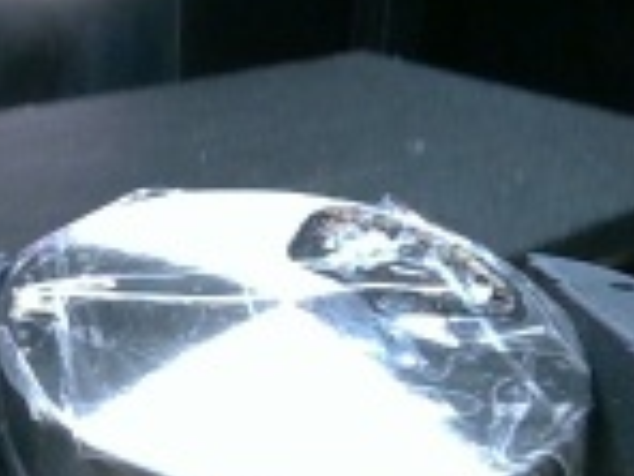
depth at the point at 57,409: 71 millimetres
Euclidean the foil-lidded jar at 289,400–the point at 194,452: 10 millimetres
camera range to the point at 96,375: 75 millimetres
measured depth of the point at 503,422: 78 millimetres
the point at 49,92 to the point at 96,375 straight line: 1396 millimetres
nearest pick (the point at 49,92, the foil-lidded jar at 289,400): the foil-lidded jar at 289,400
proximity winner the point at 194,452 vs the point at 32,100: the point at 194,452
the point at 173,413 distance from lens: 72 millimetres
